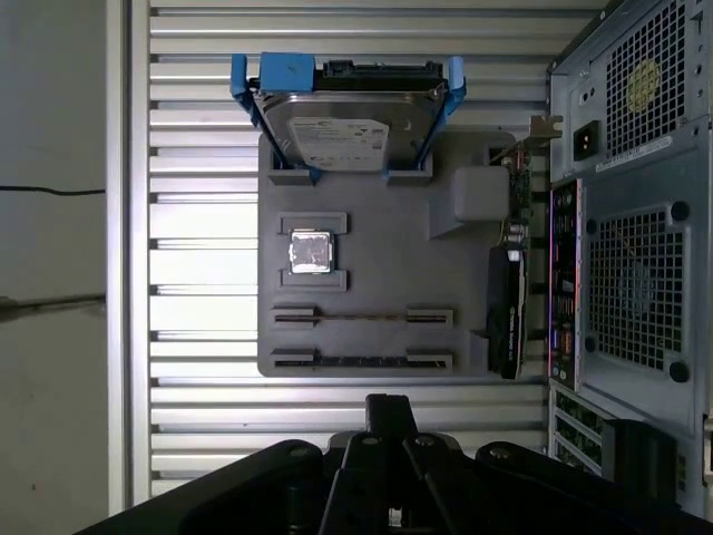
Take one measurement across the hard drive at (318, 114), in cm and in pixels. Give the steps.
Actual span ≈ 11.0 cm
Endpoints: (249, 113), (446, 117)
Span in the image = √((446 - 249)² + (117 - 113)²) = 197 px
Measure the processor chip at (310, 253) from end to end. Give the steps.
Actual span ≈ 3.5 cm
Endpoints: (310, 230), (310, 273)
Span in the image = 273 - 230 = 43 px
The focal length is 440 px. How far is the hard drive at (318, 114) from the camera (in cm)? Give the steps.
Distance from the camera = focal length × actual span / span in the image = 440 × 11.0 / 197 = 24.6 cm
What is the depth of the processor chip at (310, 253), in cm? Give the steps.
Distance from the camera = focal length × actual span / span in the image = 440 × 3.5 / 43 = 35.8 cm
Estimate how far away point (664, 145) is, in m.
0.232
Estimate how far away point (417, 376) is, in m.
0.371
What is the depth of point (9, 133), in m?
1.164
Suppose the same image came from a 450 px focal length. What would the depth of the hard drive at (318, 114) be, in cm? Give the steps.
Distance from the camera = focal length × actual span / span in the image = 450 × 11.0 / 197 = 25.1 cm
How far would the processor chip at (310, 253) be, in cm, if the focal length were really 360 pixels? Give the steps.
Distance from the camera = focal length × actual span / span in the image = 360 × 3.5 / 43 = 29.3 cm
